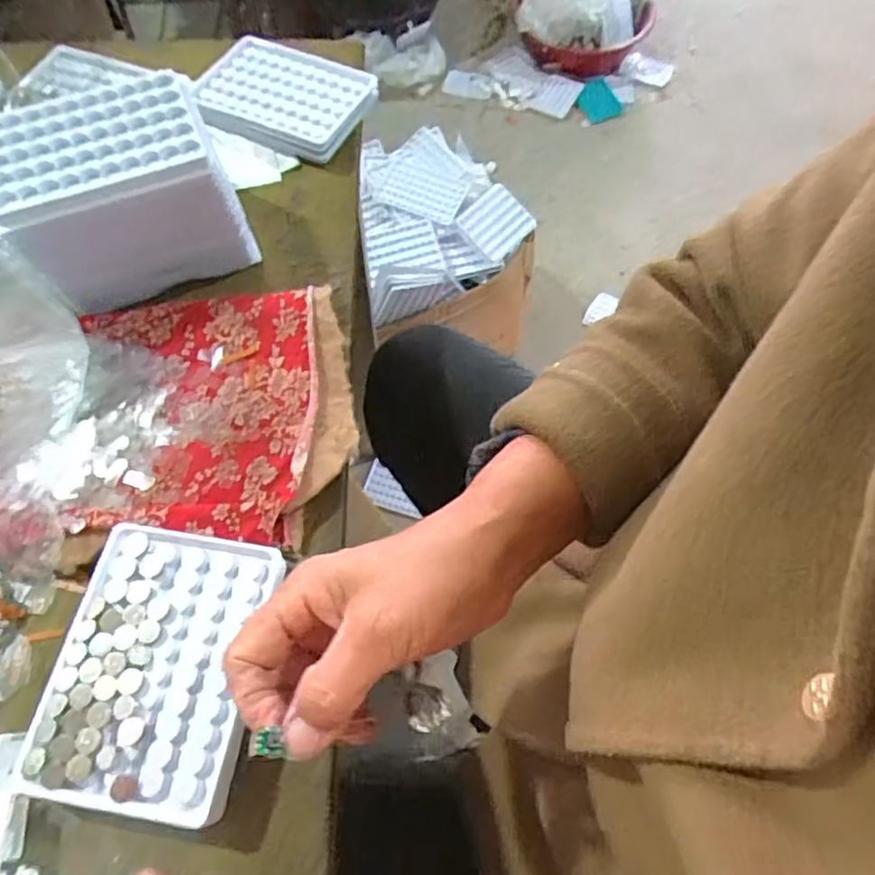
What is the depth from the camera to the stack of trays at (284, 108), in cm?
51.8
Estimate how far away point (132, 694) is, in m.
0.310
